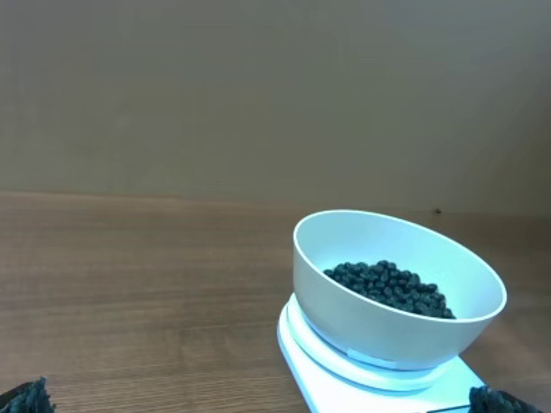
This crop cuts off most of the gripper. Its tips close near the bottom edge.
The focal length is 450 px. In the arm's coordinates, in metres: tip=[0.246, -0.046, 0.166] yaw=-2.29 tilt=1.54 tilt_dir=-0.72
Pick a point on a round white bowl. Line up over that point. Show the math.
Round white bowl: at (391, 338)
Spot straight below the gripper: below the image
Gap right in the image ≈ 0.097 m
Gap up in the image ≈ 0.164 m
Image right, in the arm's axes = (cos(yaw), sin(yaw)) = (cos(-2.29), sin(-2.29)) = (-0.659, -0.752)
Image up, in the arm's axes = (-sin(yaw), cos(yaw)) = (0.752, -0.659)
Move = gap right × image right + gap up × image up = 0.097 × (-0.659, -0.752) + 0.164 × (0.752, -0.659) = (0.059, -0.181) m
Target = tip + move = (0.246, -0.046) + (0.059, -0.181) = (0.305, -0.227) m
Length of the move = √(0.059² + (-0.181)²) = 0.190 m
Lined up before moving (within 0.02 m)? 0.190 ≥ 0.02, so no
